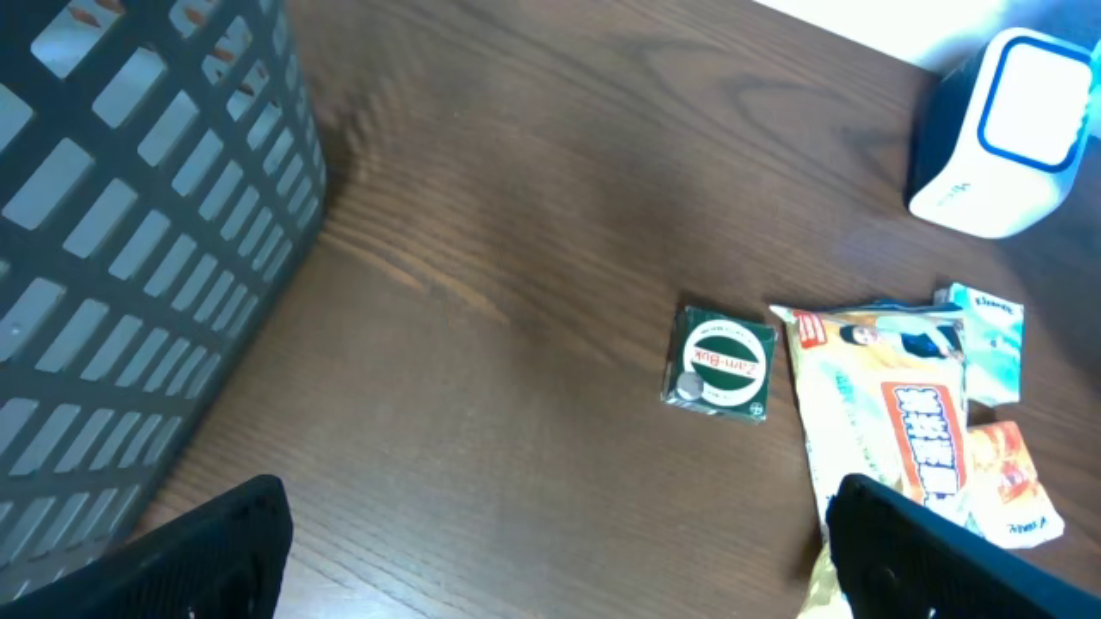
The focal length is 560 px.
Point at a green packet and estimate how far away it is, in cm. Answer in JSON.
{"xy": [719, 344], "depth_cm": 35.9}
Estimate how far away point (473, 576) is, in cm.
33.0
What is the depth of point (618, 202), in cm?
41.3
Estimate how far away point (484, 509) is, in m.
0.341
